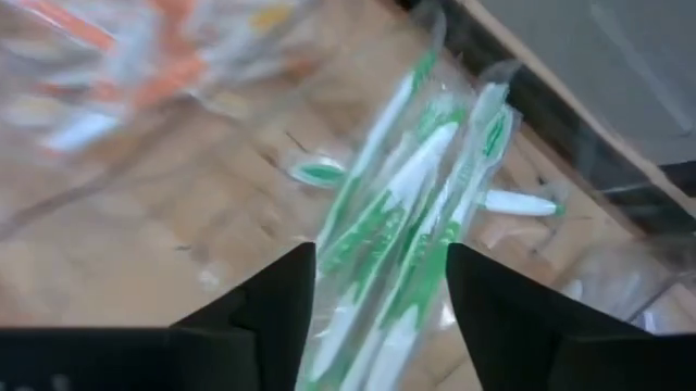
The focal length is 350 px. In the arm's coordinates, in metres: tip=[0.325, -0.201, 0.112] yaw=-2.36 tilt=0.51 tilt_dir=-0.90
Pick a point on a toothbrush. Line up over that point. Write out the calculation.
Toothbrush: pixel (387, 211)
Spot straight below the gripper: (358, 253)
Gap right in the picture ≈ 0.015 m
Gap up in the picture ≈ 0.022 m
Picture right, in the arm's axes = (cos(yaw), sin(yaw)) = (cos(-2.36), sin(-2.36)) = (-0.710, -0.704)
Picture up, in the arm's axes = (-sin(yaw), cos(yaw)) = (0.704, -0.710)
Move = gap right × picture right + gap up × picture up = 0.015 × (-0.710, -0.704) + 0.022 × (0.704, -0.710) = (0.005, -0.026) m
Goal = tip + move = (0.325, -0.201) + (0.005, -0.026) = (0.330, -0.227) m
Length of the move = √(0.005² + (-0.026)²) = 0.026 m
Lined up already (within 0.02 m)? 0.026 ≥ 0.02, so no
